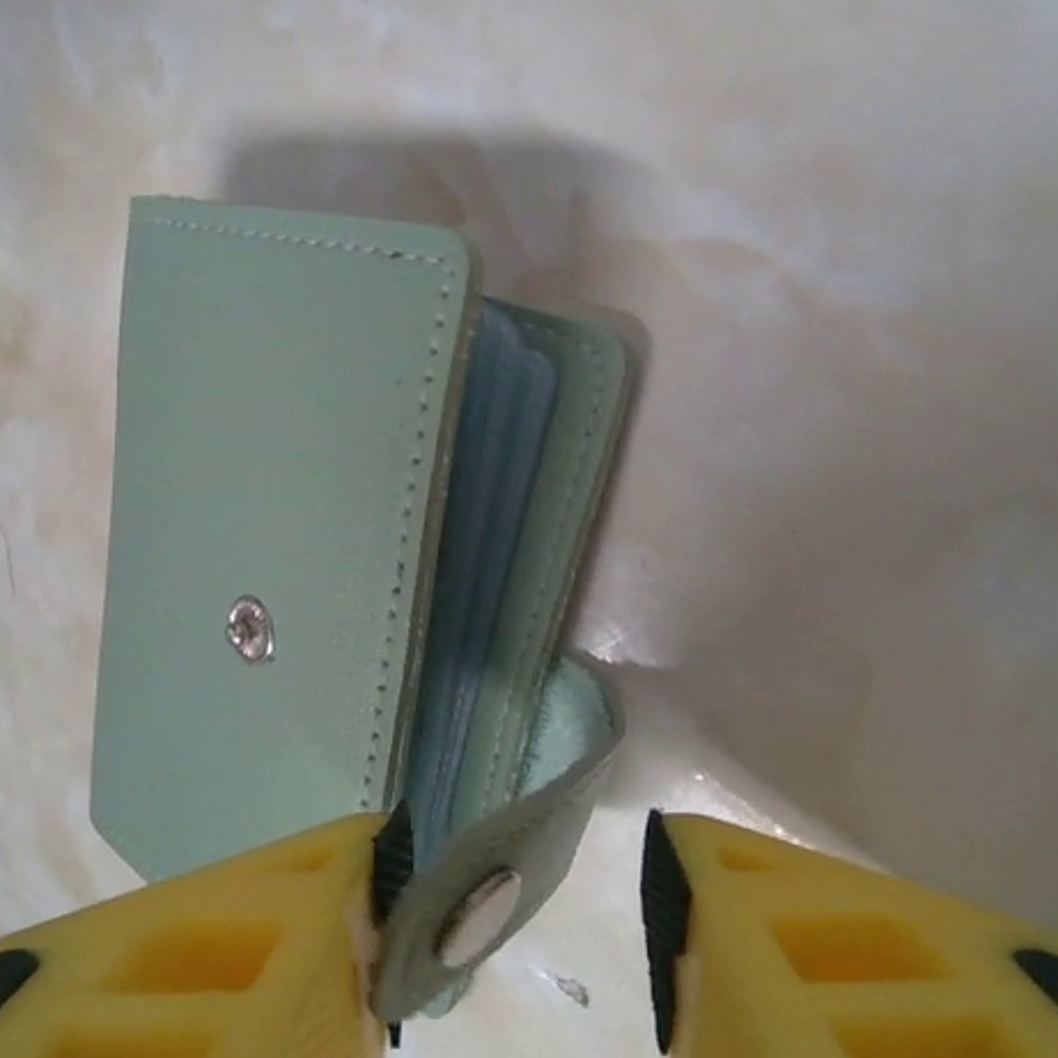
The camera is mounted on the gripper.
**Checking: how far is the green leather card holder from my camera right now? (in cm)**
10.3 cm

